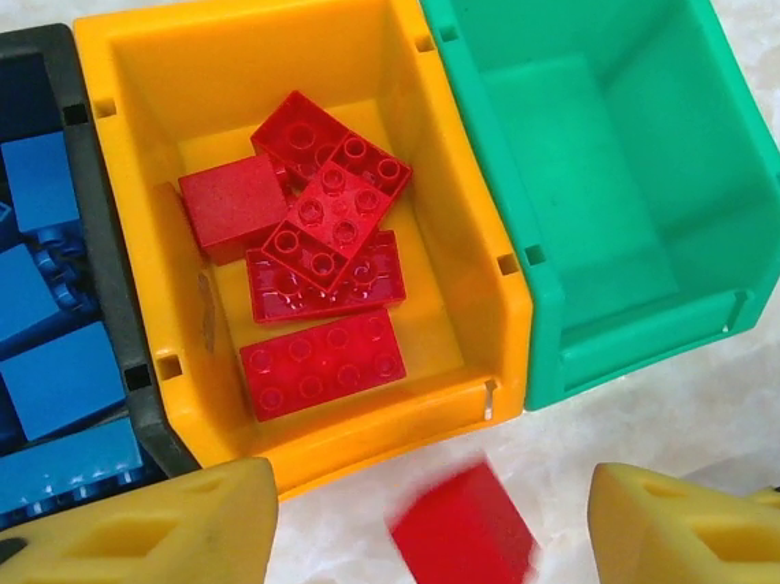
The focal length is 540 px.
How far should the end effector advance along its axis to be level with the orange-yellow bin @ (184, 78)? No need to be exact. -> 6 inches
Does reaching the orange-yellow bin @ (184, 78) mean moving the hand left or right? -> Left
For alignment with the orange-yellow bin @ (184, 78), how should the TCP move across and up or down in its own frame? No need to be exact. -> 4 inches to the left; 2 inches up
